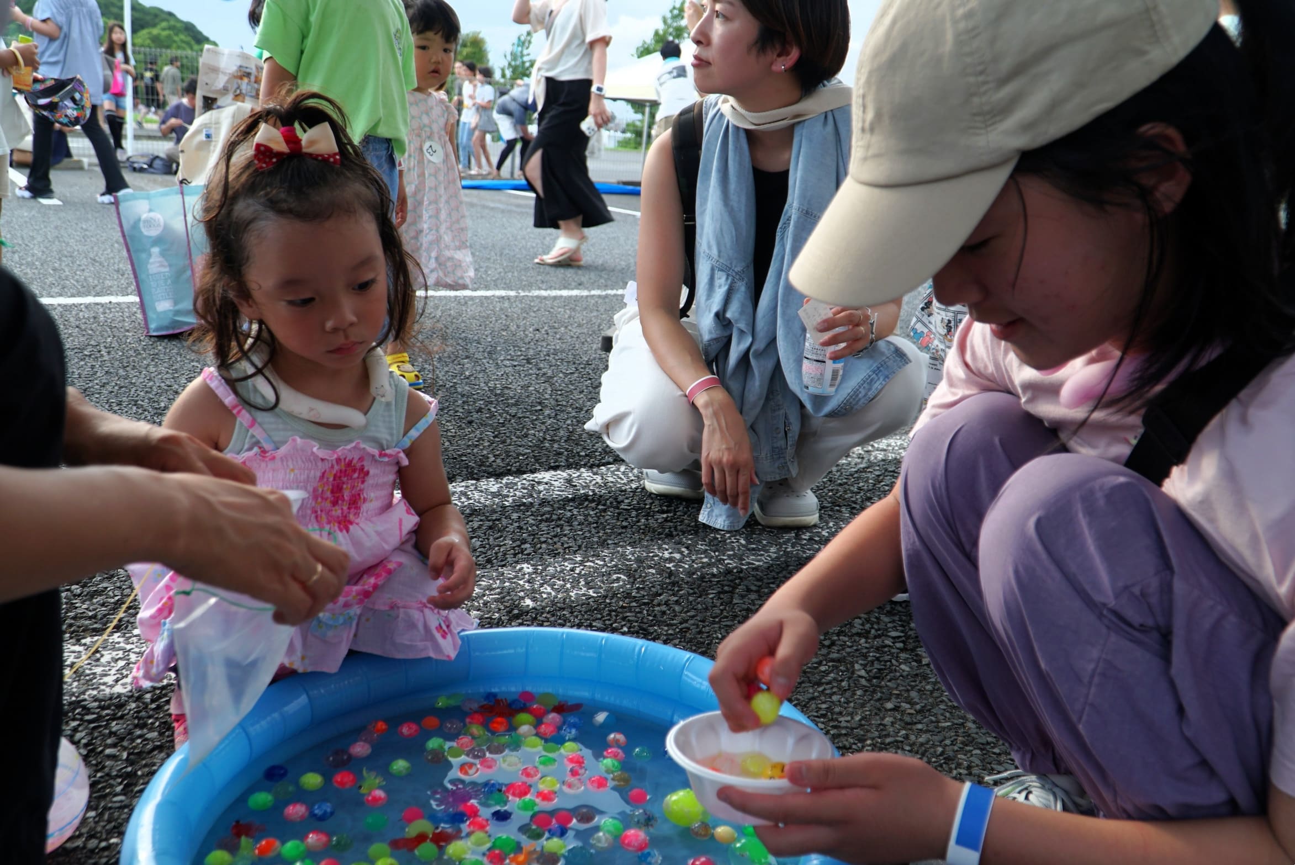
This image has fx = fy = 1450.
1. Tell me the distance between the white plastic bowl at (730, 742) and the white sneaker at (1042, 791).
10.1 in.
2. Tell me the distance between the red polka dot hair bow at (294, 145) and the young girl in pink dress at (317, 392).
9.4 in.
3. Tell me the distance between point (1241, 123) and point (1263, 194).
1.9 in.
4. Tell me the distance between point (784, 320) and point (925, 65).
29.6 in.
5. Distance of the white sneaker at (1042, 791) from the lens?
45.3 in.
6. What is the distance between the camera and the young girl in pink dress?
55.3 in.
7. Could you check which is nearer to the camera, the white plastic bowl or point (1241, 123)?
Point (1241, 123).
